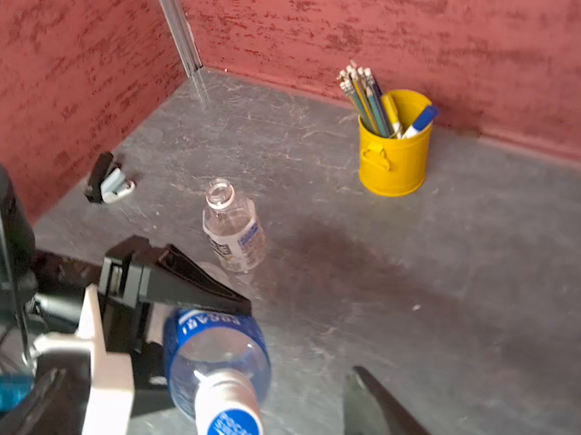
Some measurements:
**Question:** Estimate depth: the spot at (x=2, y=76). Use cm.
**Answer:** 55.5 cm, roughly.

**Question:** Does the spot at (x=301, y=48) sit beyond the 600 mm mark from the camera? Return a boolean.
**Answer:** True

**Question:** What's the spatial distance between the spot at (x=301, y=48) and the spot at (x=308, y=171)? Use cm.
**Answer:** Around 24.7 cm.

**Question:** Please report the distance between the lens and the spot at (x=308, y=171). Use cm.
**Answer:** 65.2 cm.

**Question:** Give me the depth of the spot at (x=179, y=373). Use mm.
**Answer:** Estimated at 208 mm.

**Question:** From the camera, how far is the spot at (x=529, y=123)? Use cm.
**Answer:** Approximately 62.0 cm.

